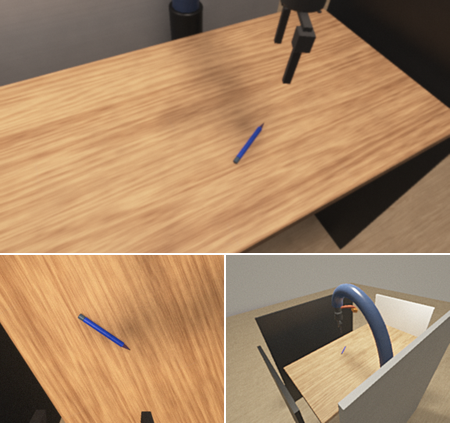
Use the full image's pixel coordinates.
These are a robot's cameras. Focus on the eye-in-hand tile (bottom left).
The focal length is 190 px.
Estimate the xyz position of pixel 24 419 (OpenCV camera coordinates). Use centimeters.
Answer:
(-36.0, 33.4, 78.7)

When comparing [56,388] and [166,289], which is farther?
[56,388]

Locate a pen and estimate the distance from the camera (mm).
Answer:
[102,331], 329 mm

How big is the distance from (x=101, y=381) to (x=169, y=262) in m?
0.241

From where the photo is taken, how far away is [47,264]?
0.306 m

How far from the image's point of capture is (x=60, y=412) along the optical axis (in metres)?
0.385

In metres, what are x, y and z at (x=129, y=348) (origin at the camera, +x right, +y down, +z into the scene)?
(0.032, 0.018, 0.349)

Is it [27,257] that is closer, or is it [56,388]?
[27,257]

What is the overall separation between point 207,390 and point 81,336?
0.261 meters

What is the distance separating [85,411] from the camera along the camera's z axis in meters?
0.385

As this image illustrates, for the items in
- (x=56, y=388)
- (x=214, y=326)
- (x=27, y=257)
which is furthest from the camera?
(x=56, y=388)

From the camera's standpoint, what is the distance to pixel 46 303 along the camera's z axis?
0.323 meters

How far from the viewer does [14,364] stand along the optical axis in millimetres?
874

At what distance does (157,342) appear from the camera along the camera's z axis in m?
0.346

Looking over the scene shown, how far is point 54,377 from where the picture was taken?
36.3cm

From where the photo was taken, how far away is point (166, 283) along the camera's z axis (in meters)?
0.317

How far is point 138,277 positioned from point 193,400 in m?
0.258

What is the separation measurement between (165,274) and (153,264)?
0.085 ft
